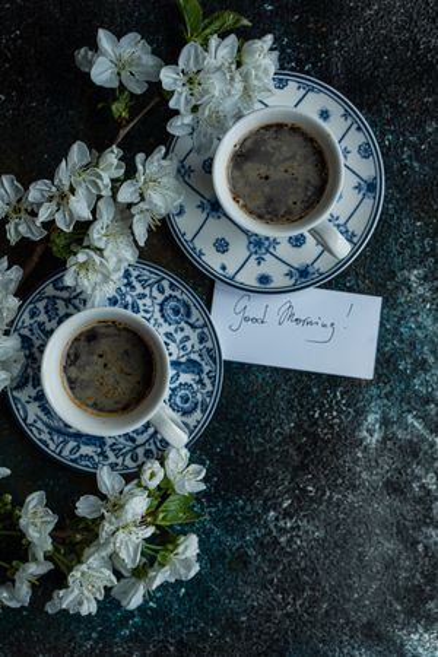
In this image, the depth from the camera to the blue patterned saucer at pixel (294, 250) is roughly one hundred centimetres.
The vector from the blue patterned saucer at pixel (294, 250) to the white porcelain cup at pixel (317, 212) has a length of three centimetres.
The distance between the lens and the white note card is one hundred two centimetres.
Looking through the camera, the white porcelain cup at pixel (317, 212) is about ninety-eight centimetres away.
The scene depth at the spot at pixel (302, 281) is one hundred centimetres.
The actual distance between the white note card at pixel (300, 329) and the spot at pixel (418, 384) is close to nine centimetres.
